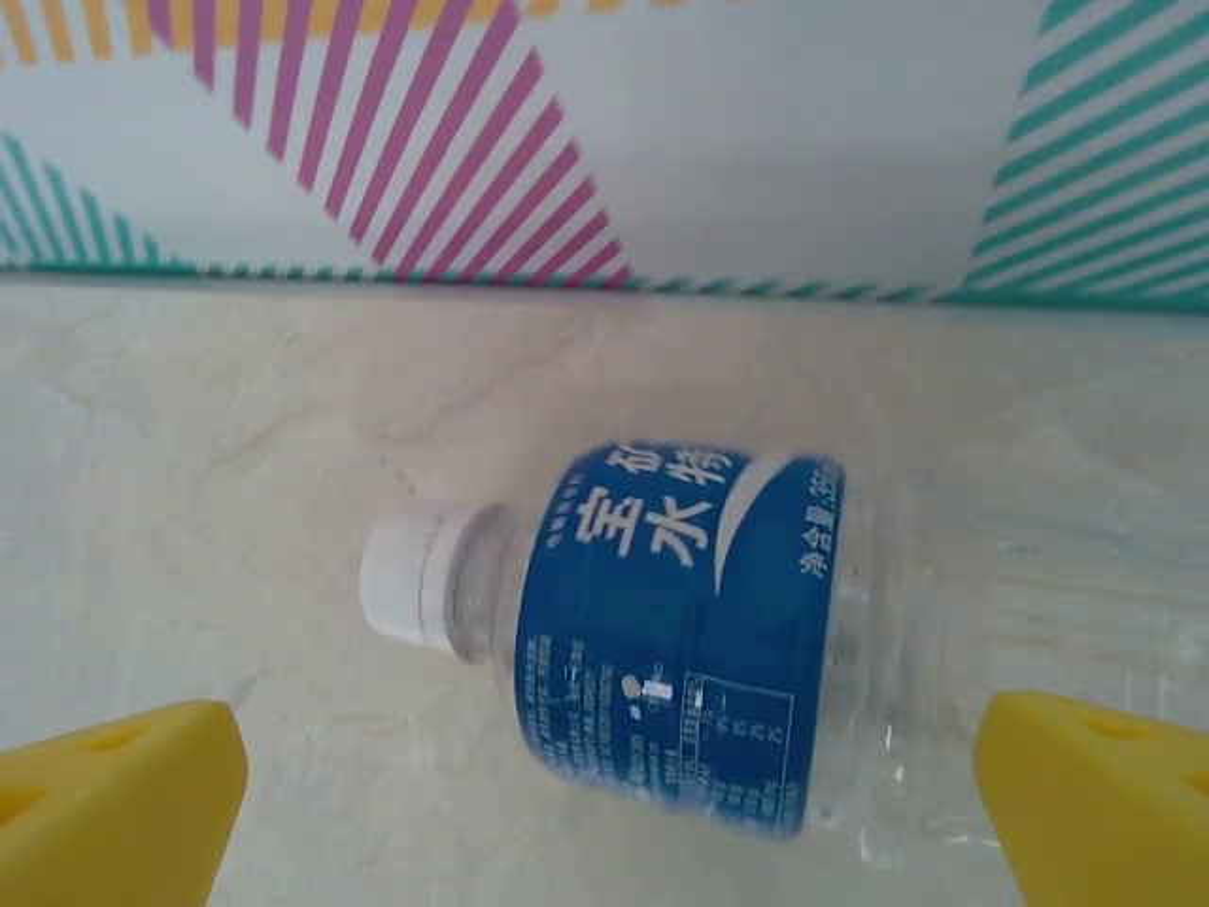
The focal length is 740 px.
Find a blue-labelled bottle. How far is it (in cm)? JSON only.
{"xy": [732, 637], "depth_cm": 10.3}
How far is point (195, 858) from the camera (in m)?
0.084
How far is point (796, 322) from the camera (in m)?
0.186
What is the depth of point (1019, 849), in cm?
8.6
